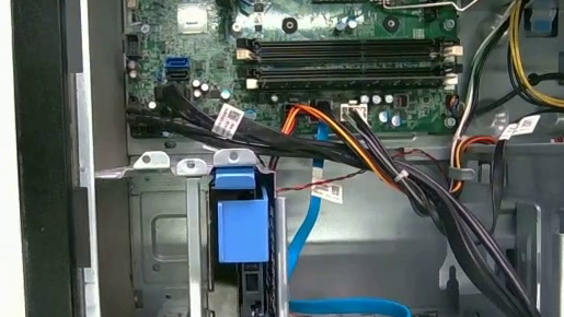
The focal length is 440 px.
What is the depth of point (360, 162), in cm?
27.4
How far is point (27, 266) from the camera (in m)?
0.165
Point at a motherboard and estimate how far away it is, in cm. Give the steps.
Location: (255, 11)
Opposite edges: (125, 18), (456, 18)
Apparent size = 456 − 125 = 331 px
Real size ≈ 24.4 cm
Distance from the camera = focal length × real size ÷ apparent size = 440 × 24.4 ÷ 331 = 32.4 cm
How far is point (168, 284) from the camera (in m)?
0.338
